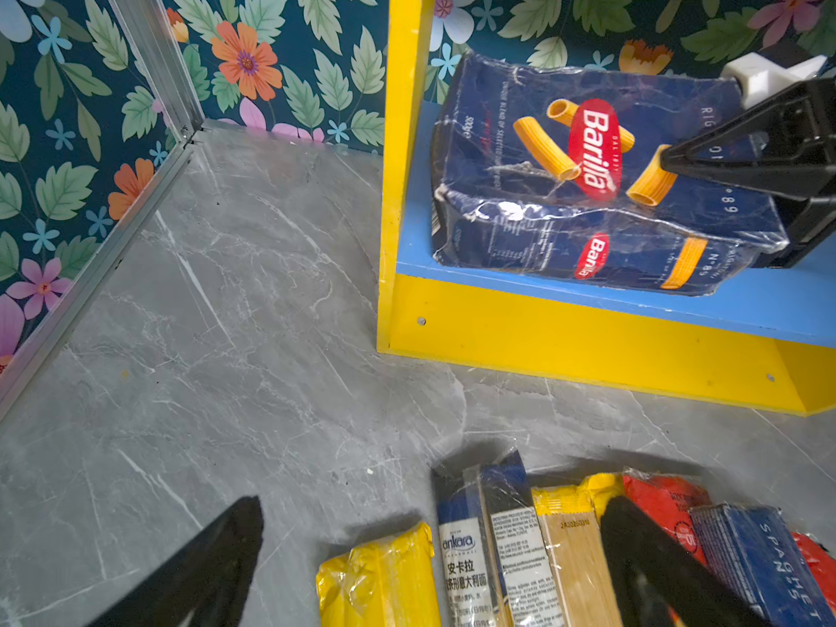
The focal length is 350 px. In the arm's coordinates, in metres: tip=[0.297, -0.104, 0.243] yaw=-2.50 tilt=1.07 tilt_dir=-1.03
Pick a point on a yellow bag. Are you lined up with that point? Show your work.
Yellow bag: pixel (373, 584)
Spot straight below the gripper: (386, 552)
Error right in the image ≈ -0.008 m
Error up in the image ≈ -0.019 m
Image right, in the arm's axes = (cos(yaw), sin(yaw)) = (cos(-2.50), sin(-2.50)) = (-0.801, -0.598)
Image up, in the arm's axes = (-sin(yaw), cos(yaw)) = (0.598, -0.801)
Move = error right × image right + error up × image up = -0.008 × (-0.801, -0.598) + (-0.019) × (0.598, -0.801) = (-0.005, 0.020) m
Target = tip + move = (0.297, -0.104) + (-0.005, 0.020) = (0.292, -0.084) m
Distance to move = √((-0.005)² + 0.020²) = 0.021 m
Lined up (within 0.02 m)? 0.021 ≥ 0.02, so no
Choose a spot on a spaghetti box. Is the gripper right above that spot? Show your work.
Spaghetti box: pixel (558, 201)
Spot straight below the gripper: (386, 552)
Error right in the image ≈ 0.079 m
Error up in the image ≈ 0.156 m
Image right, in the arm's axes = (cos(yaw), sin(yaw)) = (cos(-2.50), sin(-2.50)) = (-0.801, -0.598)
Image up, in the arm's axes = (-sin(yaw), cos(yaw)) = (0.598, -0.801)
Move = error right × image right + error up × image up = 0.079 × (-0.801, -0.598) + 0.156 × (0.598, -0.801) = (0.030, -0.172) m
Target = tip + move = (0.297, -0.104) + (0.030, -0.172) = (0.327, -0.276) m
Distance to move = √(0.030² + (-0.172)²) = 0.175 m
Lined up (within 0.02 m)? 0.175 ≥ 0.02, so no
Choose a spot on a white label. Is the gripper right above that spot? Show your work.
White label: pixel (530, 584)
Spot straight below the gripper: (386, 552)
Error right in the image ≈ 0.104 m
Error up in the image ≈ -0.021 m
Image right, in the arm's axes = (cos(yaw), sin(yaw)) = (cos(-2.50), sin(-2.50)) = (-0.801, -0.598)
Image up, in the arm's axes = (-sin(yaw), cos(yaw)) = (0.598, -0.801)
Move = error right × image right + error up × image up = 0.104 × (-0.801, -0.598) + (-0.021) × (0.598, -0.801) = (-0.096, -0.045) m
Target = tip + move = (0.297, -0.104) + (-0.096, -0.045) = (0.201, -0.149) m
Distance to move = √((-0.096)² + (-0.045)²) = 0.106 m
Lined up (within 0.02 m)? 0.106 ≥ 0.02, so no
